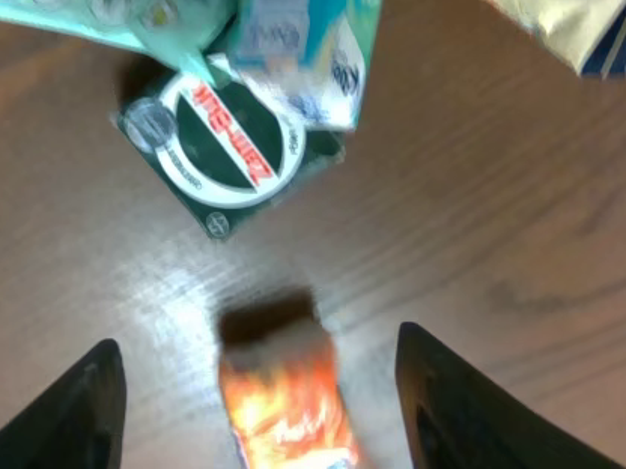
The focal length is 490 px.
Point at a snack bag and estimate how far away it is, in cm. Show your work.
Pixel: (277, 373)
Edges: (231, 418), (337, 391)
Apparent size = √((337 − 231)² + (418 − 391)²) = 109 px
Physical size ≈ 5.1 cm
Depth = focal length × physical size ÷ apparent size = 490 × 5.1 ÷ 109 = 22.9 cm
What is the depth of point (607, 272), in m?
0.25
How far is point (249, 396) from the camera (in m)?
0.22
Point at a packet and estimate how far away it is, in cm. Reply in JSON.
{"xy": [312, 0], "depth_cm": 13.0}
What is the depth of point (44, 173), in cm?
20.0
